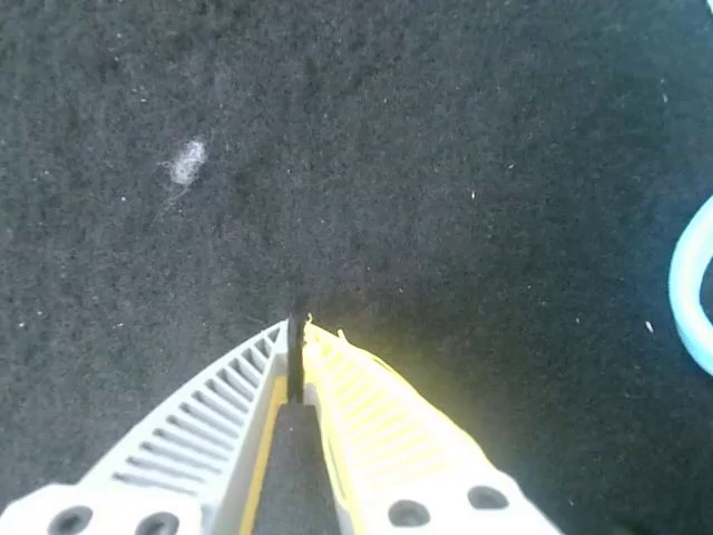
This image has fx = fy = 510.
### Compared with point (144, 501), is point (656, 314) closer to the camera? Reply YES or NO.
NO

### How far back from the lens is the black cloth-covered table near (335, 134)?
About 14.1cm

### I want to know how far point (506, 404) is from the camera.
About 13.0cm

